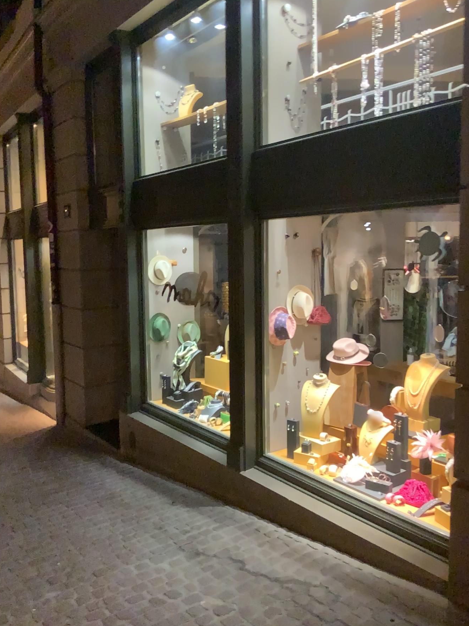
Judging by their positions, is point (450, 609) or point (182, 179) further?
point (182, 179)

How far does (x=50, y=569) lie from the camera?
3457mm

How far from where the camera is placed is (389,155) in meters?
3.16

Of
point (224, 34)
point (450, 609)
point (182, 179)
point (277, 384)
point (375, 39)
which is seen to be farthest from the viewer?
point (182, 179)

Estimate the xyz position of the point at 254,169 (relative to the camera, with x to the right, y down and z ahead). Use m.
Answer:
(0.14, -1.04, 4.07)

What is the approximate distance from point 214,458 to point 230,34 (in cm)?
324

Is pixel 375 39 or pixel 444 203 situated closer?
pixel 444 203

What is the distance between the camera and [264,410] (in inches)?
175

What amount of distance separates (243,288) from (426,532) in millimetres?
2019

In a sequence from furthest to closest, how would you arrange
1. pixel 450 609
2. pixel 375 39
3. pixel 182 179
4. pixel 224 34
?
1. pixel 182 179
2. pixel 224 34
3. pixel 375 39
4. pixel 450 609

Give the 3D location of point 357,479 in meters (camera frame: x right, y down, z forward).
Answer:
(0.81, 1.10, 3.79)

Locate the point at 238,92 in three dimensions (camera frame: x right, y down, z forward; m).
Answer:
(0.03, -1.59, 4.04)

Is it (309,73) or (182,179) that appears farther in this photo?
(182,179)

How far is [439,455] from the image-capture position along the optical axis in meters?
3.90

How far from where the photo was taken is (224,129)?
4144 millimetres

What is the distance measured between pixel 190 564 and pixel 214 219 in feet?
8.69

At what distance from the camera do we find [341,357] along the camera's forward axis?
4.51 metres

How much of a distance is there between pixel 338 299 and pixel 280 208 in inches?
44.7

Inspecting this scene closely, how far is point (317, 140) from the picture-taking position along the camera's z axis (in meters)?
3.59

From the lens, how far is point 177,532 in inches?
152

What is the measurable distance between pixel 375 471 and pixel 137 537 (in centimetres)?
166

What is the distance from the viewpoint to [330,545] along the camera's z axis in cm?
346

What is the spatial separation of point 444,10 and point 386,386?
2.84 meters
